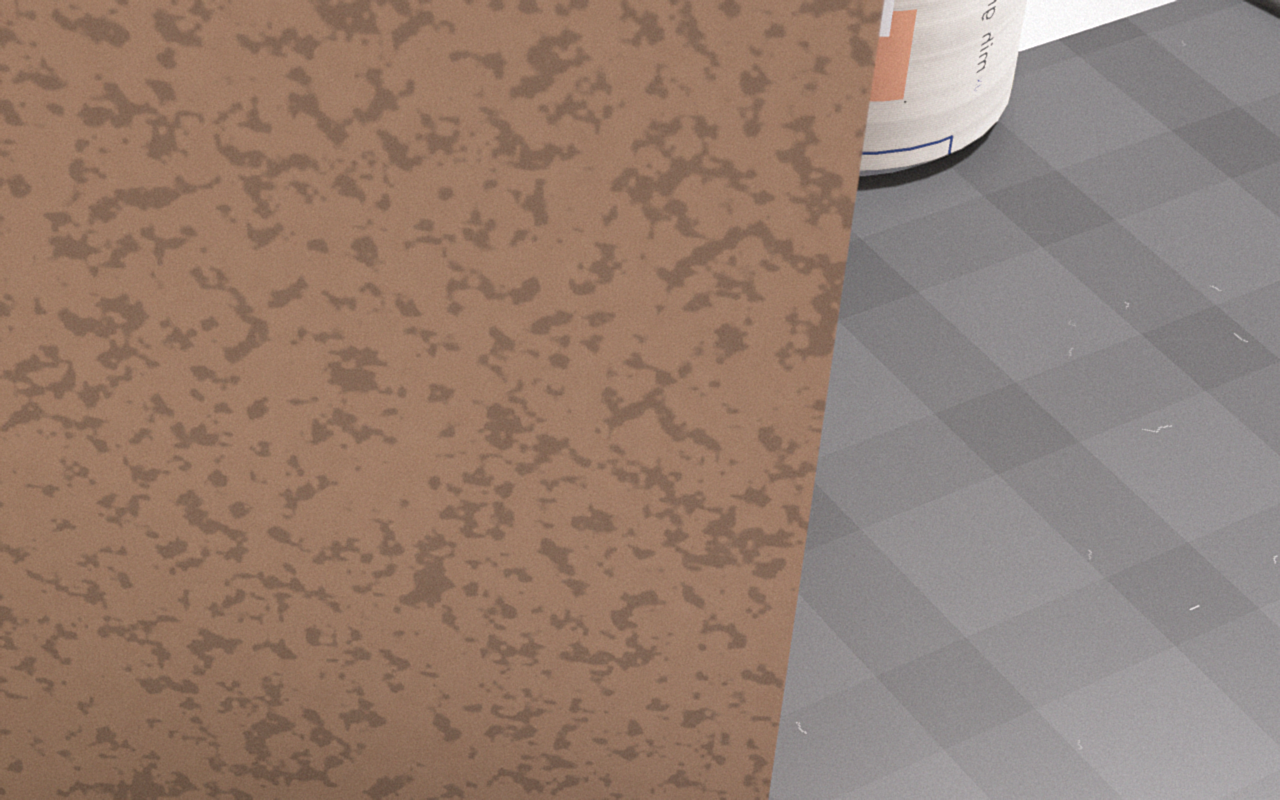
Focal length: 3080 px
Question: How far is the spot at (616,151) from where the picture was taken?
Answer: 377 millimeters

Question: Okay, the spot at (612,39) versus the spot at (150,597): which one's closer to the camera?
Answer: The spot at (612,39)

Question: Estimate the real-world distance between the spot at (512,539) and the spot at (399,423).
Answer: 25 millimeters

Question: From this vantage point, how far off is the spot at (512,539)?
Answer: 419 millimeters

